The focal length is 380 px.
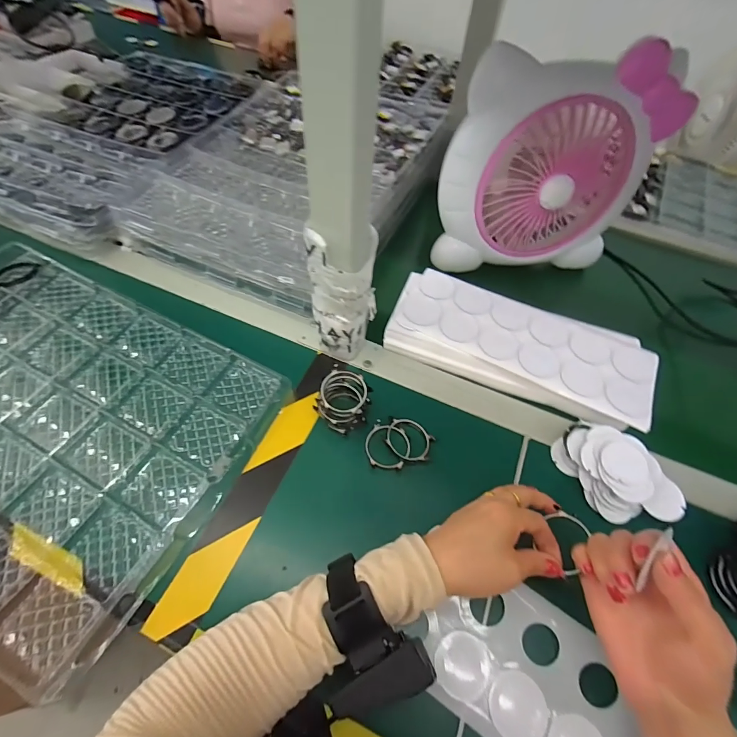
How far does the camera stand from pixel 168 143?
1.803ft

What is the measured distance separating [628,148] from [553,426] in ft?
1.10

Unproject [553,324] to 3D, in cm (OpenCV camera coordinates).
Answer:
(21.3, -5.1, 43.9)

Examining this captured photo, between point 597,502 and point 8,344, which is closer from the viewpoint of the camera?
point 597,502

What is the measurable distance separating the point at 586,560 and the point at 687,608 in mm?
64

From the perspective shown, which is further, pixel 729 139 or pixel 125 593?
pixel 729 139

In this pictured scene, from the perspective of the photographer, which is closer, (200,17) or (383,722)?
(383,722)

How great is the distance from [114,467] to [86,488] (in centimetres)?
2.6

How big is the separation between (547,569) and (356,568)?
14.8 cm

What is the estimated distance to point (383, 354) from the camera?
45.9 cm

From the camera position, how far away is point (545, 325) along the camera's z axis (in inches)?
17.22

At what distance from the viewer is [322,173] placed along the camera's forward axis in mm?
275

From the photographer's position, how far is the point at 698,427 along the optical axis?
0.60 m

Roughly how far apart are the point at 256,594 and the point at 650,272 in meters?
0.73

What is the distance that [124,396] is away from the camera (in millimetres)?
405

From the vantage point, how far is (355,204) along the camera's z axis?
28.9 cm

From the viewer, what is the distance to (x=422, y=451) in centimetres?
38.5

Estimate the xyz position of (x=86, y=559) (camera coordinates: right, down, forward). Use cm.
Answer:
(-23.5, 16.0, 31.8)

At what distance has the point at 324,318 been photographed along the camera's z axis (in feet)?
1.28

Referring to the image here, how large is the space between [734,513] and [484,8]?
0.66 metres

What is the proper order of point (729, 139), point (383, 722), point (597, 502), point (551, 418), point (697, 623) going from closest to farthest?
point (697, 623), point (383, 722), point (597, 502), point (551, 418), point (729, 139)

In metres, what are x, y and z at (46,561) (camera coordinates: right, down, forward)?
(-0.267, 0.160, 0.316)

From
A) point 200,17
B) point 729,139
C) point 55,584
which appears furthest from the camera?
point 200,17
